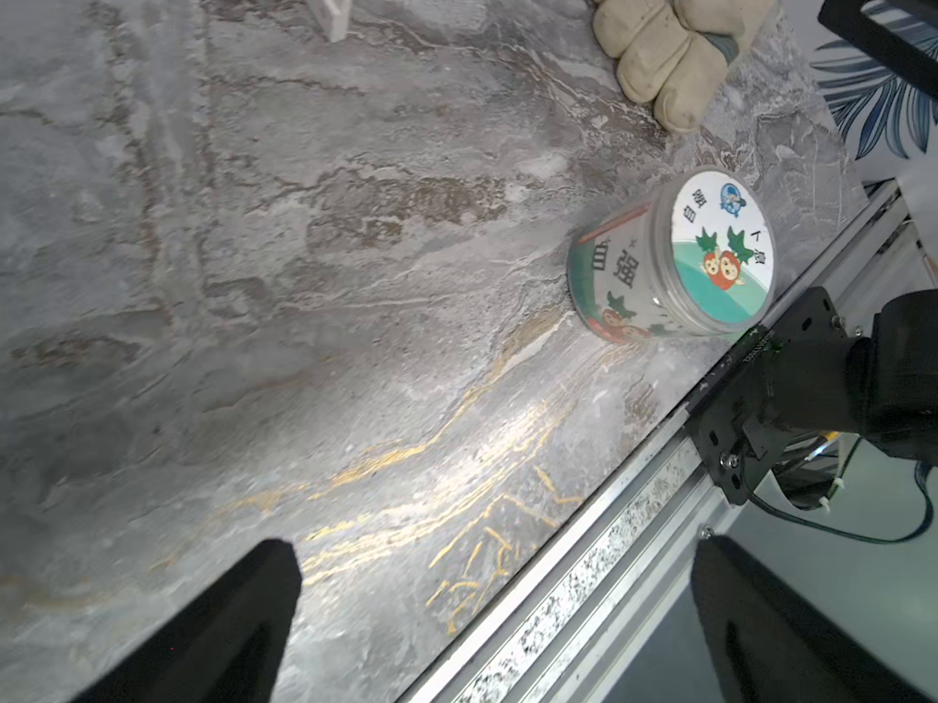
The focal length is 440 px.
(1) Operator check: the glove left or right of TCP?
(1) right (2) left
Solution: (1) right
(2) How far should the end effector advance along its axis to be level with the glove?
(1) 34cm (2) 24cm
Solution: (1) 34cm
